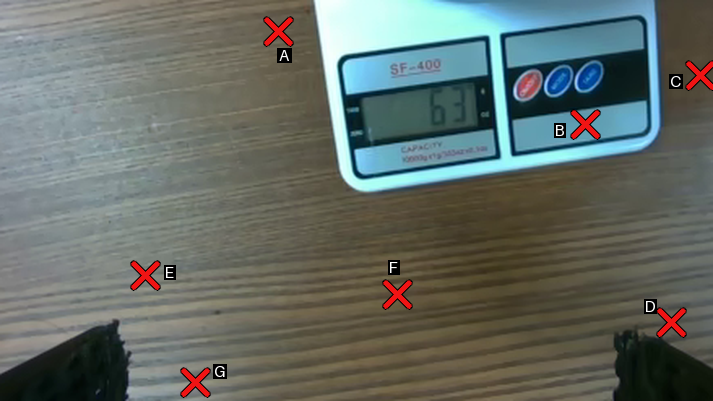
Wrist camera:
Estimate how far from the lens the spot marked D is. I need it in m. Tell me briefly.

Close to 0.266m.

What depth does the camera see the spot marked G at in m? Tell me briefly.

Roughly 0.268m from the viewpoint.

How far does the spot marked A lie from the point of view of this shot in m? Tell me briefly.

Roughly 0.249m from the viewpoint.

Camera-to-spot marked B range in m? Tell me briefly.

Maybe 0.237m.

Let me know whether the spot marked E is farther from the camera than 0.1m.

yes

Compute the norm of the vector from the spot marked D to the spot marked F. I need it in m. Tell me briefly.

Roughly 0.143m.

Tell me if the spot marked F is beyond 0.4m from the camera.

no

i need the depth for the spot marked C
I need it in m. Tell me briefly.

Depth: 0.252m.

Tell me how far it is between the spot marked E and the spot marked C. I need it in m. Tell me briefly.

The distance is about 0.292m.

